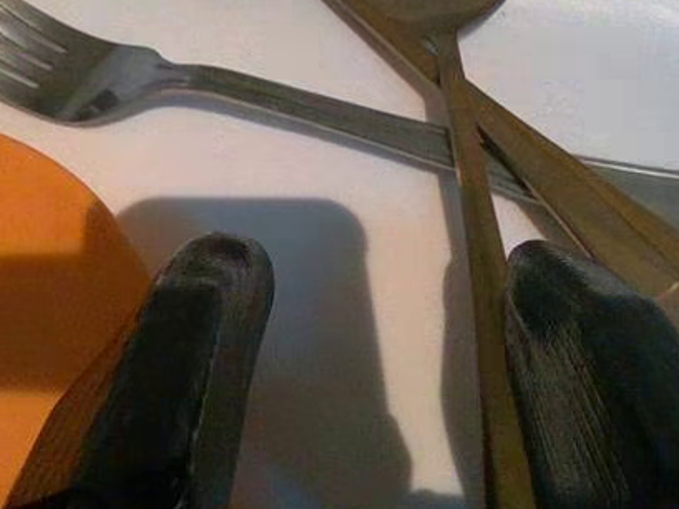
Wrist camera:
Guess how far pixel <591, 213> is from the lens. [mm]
About 124 mm.
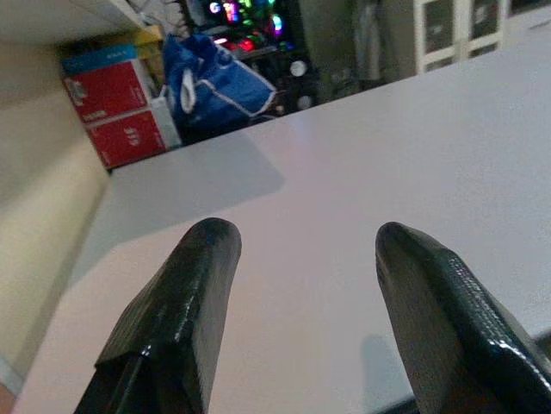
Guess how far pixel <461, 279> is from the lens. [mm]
About 68 mm.
